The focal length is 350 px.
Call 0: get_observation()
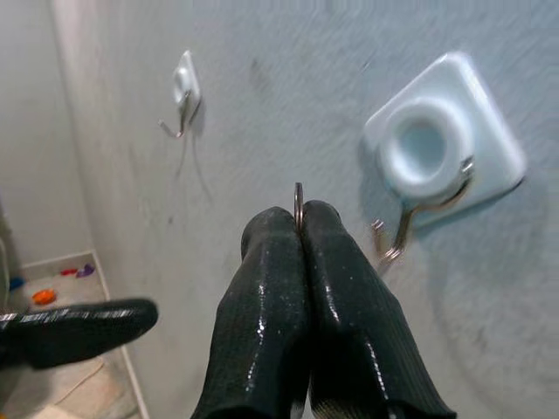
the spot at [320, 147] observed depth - 0.176 metres
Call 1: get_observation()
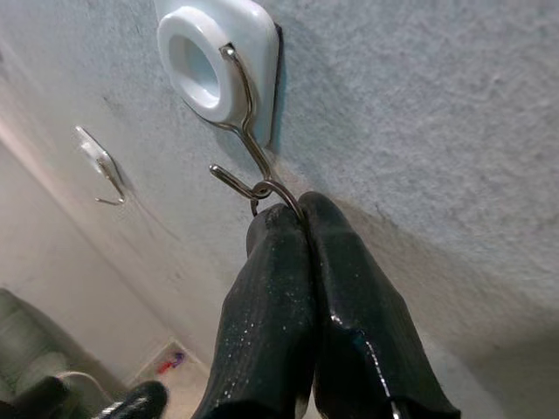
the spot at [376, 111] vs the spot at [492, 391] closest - the spot at [376, 111]
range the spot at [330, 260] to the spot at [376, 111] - 0.035 metres
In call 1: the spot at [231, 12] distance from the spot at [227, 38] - 0.007 metres
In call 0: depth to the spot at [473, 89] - 0.106 metres
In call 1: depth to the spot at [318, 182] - 0.111 metres
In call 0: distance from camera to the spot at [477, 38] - 0.106 metres
